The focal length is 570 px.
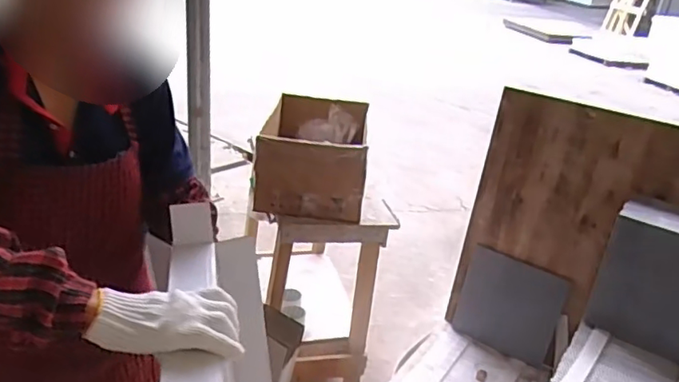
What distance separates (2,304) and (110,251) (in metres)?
0.321

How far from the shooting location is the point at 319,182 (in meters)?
1.472

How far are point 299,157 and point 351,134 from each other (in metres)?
0.397

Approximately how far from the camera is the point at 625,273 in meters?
1.615

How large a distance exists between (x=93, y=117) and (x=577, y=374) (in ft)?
3.800

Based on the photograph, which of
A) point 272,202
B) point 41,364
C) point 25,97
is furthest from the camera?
point 272,202

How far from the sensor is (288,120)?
6.193 ft

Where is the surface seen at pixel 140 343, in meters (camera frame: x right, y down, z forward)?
(-0.196, 0.150, 0.558)

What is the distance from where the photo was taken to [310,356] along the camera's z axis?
175.3 centimetres

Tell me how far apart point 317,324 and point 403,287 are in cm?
80.9

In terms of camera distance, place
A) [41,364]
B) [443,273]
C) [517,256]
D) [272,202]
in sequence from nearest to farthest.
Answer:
[41,364]
[272,202]
[517,256]
[443,273]

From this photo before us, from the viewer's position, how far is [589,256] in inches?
66.71

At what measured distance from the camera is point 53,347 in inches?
32.97

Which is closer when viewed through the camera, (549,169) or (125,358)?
(125,358)

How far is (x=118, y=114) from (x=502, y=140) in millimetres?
1256

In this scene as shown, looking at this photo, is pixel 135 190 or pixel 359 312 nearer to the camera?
pixel 135 190

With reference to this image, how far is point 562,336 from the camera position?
5.704 ft

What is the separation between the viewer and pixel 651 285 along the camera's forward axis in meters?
1.548

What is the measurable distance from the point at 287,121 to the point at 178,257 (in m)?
1.205

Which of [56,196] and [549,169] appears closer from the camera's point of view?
[56,196]

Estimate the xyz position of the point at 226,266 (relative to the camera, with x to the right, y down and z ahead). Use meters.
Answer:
(-0.159, 0.106, 0.799)

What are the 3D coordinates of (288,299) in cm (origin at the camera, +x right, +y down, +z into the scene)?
(-16.8, 35.9, 188.5)

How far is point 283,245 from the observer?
1.555 meters
